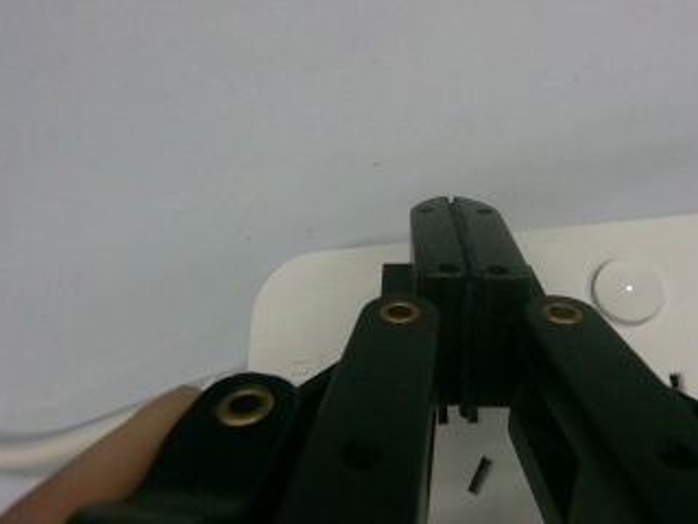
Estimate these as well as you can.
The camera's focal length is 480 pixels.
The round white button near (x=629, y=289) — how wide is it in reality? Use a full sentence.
The physical width of the round white button near (x=629, y=289) comes out to 16 millimetres.
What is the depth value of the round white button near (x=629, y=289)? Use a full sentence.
In this image, the depth of the round white button near (x=629, y=289) is roughly 109 millimetres.
